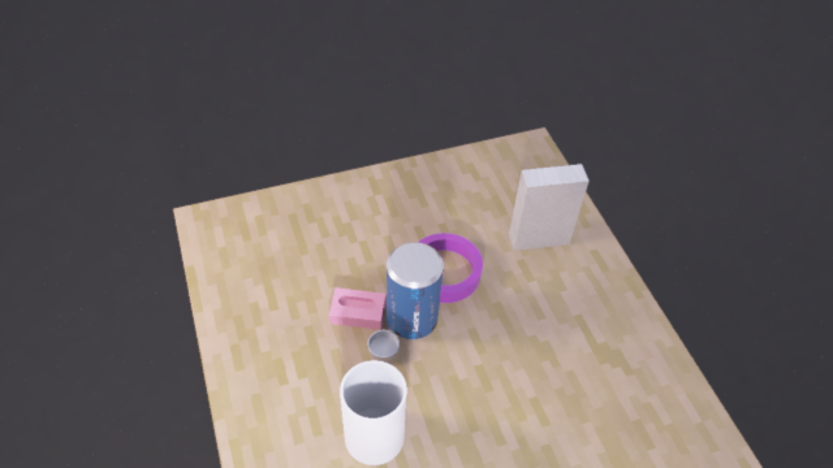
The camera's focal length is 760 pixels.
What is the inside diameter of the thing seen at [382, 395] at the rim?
0.064 meters
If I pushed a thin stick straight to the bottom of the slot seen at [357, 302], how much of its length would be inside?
0.007 meters
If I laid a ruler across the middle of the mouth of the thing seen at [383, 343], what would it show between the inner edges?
0.036 meters
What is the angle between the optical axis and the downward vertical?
39 deg
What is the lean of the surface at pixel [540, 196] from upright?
0 deg
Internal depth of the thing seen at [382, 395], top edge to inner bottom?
0.107 meters
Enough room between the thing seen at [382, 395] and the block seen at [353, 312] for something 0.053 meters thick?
yes
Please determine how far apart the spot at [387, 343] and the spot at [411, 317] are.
0.059 meters
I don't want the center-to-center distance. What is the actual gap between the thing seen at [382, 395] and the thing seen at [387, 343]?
0.060 meters
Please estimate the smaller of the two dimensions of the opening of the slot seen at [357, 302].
0.016 meters
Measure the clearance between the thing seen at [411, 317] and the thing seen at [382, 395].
0.098 meters
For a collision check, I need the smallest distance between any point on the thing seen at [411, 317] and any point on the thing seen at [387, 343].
0.006 meters
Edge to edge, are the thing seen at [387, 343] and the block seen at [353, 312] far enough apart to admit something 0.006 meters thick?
yes
